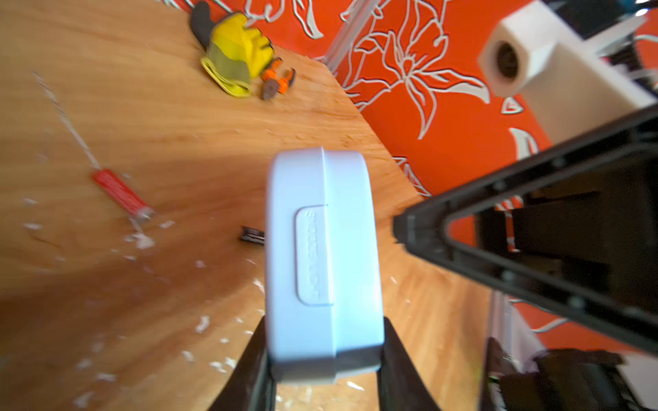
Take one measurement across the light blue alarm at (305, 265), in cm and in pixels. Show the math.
True span ≈ 3.8 cm
Edge pixels: (266, 267), (378, 263)
Span in pixels = √((378 − 266)² + (267 − 263)²) = 112 px
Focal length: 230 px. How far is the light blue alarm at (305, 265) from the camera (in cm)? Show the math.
Depth = focal length × true span ÷ span in pixels = 230 × 3.8 ÷ 112 = 7.8 cm
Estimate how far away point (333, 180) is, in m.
0.084
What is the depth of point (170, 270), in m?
0.180
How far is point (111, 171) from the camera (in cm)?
19.2
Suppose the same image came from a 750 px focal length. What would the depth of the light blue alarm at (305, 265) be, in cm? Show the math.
Depth = focal length × true span ÷ span in pixels = 750 × 3.8 ÷ 112 = 25.4 cm
